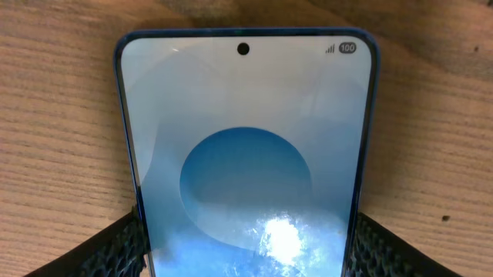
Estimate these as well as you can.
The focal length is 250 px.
[request] Depth of the phone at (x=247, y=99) from the viewer?
[reply] about 7.5 cm
[request] Follow the gripper's pointing line: does it get within 3 cm of the phone? Answer yes or no.
[reply] no
